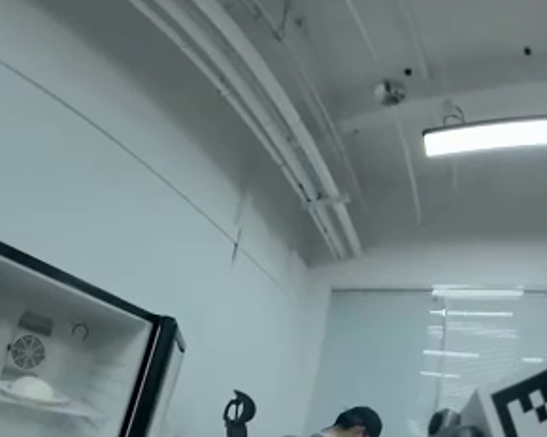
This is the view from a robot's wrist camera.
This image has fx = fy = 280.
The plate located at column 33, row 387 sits 0.32 meters from the camera.
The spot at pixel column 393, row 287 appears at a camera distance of 2.74 meters.
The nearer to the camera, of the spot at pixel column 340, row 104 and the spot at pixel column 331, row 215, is the spot at pixel column 340, row 104.
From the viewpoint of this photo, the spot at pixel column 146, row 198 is 1.41 meters away.
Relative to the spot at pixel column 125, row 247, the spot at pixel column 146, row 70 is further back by 0.40 meters.
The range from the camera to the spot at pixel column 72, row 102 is 1.14 meters.
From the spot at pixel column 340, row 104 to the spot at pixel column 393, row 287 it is 1.60 meters.
